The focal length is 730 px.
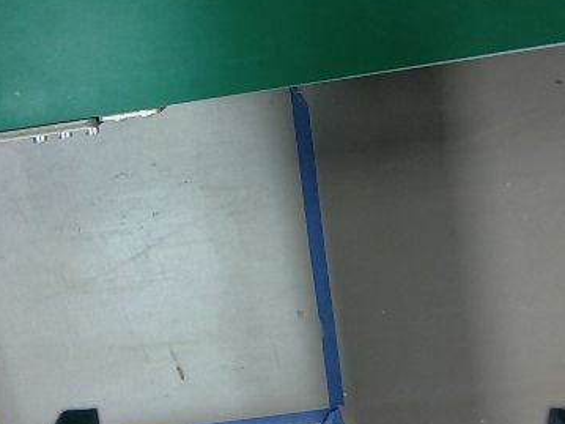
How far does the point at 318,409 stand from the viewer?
0.51 m

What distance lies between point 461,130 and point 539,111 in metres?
0.05

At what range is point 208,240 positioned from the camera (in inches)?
18.59

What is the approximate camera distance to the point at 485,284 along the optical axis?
484 millimetres

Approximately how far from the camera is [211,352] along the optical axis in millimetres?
494

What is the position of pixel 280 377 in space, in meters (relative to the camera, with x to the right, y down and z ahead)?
(-0.001, 0.111, 0.500)

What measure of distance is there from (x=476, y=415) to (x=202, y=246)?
0.22m

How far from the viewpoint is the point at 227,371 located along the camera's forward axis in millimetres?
498

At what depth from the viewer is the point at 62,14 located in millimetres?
366

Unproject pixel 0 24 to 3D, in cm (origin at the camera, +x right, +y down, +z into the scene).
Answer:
(-14.4, -9.6, 36.7)

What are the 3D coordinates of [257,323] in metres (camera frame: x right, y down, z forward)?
(-0.017, 0.074, 0.489)

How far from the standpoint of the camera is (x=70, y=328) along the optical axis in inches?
19.19

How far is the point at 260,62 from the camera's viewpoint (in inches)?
14.67

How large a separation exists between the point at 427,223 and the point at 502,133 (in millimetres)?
74

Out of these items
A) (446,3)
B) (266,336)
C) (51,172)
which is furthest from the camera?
(266,336)

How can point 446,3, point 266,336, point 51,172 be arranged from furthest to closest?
point 266,336
point 51,172
point 446,3

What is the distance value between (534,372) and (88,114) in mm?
337

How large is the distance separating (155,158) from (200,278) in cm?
8.4

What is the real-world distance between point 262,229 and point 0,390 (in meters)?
0.21

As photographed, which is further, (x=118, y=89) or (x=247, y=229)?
(x=247, y=229)

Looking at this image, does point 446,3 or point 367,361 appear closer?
point 446,3

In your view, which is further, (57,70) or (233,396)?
(233,396)

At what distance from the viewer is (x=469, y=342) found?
49.5 cm
